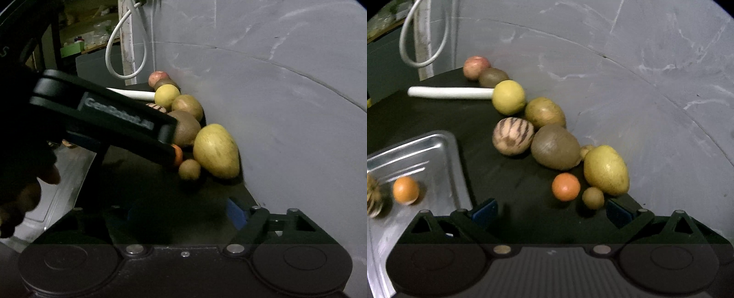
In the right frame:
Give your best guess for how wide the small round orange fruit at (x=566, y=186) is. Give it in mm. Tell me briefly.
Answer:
The small round orange fruit at (x=566, y=186) is roughly 32 mm across.
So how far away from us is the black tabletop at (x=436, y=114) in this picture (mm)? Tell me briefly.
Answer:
Looking through the camera, the black tabletop at (x=436, y=114) is about 243 mm away.
